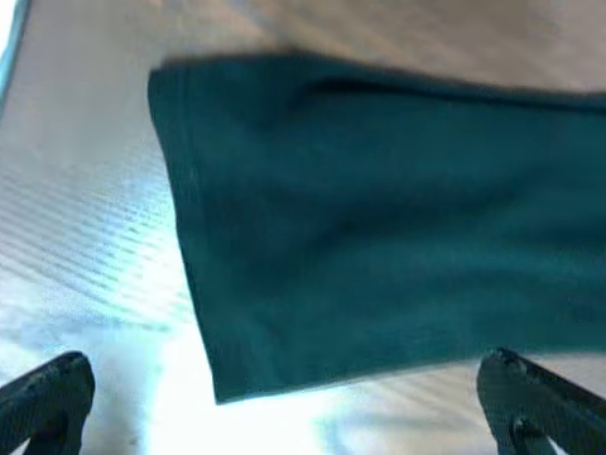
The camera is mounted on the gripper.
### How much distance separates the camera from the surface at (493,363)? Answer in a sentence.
Looking through the camera, the surface at (493,363) is about 9.3 centimetres away.

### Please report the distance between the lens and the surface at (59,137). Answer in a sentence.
From the lens, the surface at (59,137) is about 22.6 centimetres away.

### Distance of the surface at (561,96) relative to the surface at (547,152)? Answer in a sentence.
The 3D distance between the surface at (547,152) and the surface at (561,96) comes to 3.2 centimetres.

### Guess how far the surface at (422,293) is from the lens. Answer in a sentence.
The z-distance from the camera to the surface at (422,293) is 25.2 centimetres.

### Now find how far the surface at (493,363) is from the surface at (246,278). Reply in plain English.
Straight-line distance, the surface at (246,278) to the surface at (493,363): 17.7 centimetres.

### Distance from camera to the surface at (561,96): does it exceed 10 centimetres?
yes

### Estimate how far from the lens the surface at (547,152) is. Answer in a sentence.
Relative to the camera, the surface at (547,152) sits at a depth of 23.8 centimetres.

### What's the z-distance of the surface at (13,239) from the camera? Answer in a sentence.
The camera depth at the surface at (13,239) is 23.9 centimetres.

